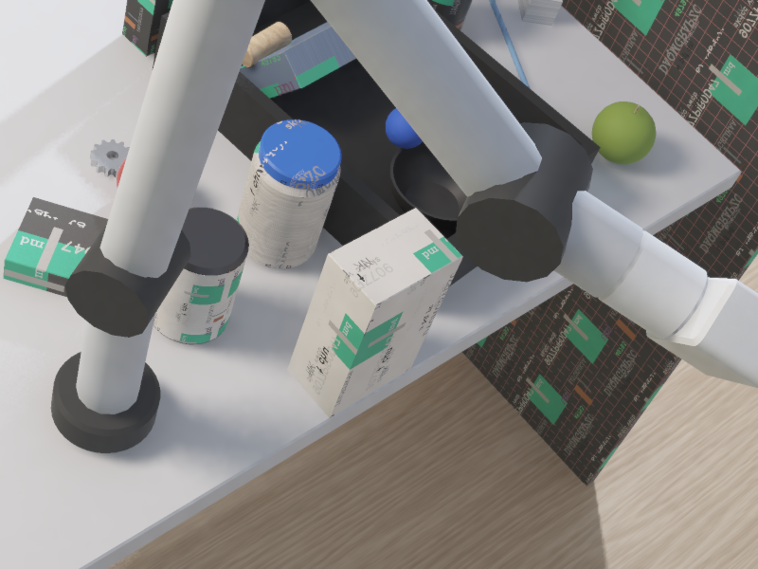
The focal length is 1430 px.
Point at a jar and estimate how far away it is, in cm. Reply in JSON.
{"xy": [289, 192], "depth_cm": 126.3}
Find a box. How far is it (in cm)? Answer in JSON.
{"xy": [50, 245], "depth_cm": 126.7}
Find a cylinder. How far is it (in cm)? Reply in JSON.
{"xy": [267, 43], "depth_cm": 143.7}
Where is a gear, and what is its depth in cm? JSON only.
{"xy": [108, 152], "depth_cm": 137.7}
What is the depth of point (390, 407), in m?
2.42
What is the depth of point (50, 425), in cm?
119.0
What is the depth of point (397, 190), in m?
1.39
